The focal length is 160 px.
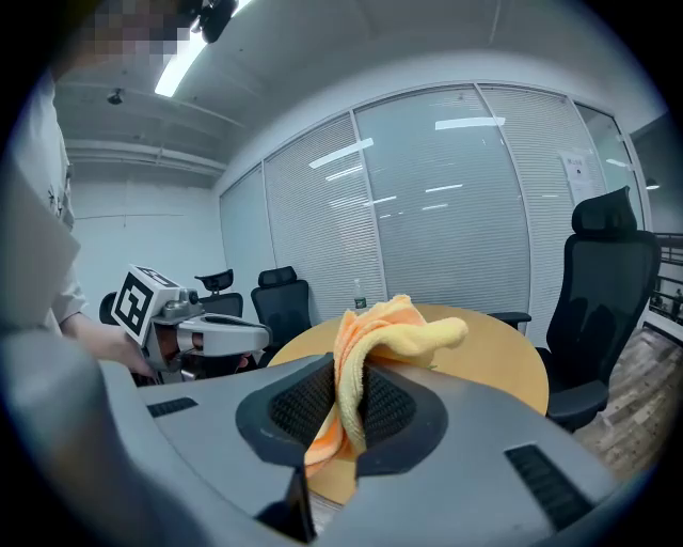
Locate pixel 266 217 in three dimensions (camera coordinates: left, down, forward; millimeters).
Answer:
(853, -612, 1619)

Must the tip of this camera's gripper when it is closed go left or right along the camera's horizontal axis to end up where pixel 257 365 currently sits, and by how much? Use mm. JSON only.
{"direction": "left", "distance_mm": 637}

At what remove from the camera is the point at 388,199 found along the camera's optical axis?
1.109 m

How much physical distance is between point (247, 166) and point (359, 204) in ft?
5.605

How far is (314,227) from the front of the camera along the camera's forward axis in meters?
1.389

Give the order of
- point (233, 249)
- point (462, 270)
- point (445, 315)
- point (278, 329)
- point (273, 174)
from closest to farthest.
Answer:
point (445, 315)
point (462, 270)
point (278, 329)
point (273, 174)
point (233, 249)

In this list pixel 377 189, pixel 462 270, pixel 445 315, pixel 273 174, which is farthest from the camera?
pixel 273 174

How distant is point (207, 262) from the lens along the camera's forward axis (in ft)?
6.288

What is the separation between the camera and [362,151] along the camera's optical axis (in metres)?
1.126

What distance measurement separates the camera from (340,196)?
1.250 m

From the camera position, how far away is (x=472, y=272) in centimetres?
94.0

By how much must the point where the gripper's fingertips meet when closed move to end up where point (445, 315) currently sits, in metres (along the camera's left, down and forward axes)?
(-0.529, 0.165, 0.632)

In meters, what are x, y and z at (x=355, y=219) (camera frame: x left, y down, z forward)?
(-0.092, -0.421, 1.228)

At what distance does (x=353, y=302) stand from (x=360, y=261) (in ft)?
1.153

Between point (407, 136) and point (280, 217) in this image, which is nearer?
point (407, 136)

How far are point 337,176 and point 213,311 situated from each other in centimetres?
150.0

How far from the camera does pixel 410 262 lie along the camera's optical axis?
1.112m

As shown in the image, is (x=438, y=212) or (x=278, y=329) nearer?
(x=438, y=212)

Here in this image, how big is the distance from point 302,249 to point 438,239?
1.133 meters

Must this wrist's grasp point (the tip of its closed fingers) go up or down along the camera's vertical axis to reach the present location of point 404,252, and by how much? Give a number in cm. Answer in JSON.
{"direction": "up", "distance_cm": 20.1}

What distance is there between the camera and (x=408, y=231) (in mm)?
1089

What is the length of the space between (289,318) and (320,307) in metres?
0.300

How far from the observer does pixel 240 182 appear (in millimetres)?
1777

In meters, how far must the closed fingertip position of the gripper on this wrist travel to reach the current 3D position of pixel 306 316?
1.379

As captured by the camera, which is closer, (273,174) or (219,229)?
(273,174)

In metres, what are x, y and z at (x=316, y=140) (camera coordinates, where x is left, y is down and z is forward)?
(0.263, -1.259, 1.269)

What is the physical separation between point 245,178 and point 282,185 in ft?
2.446
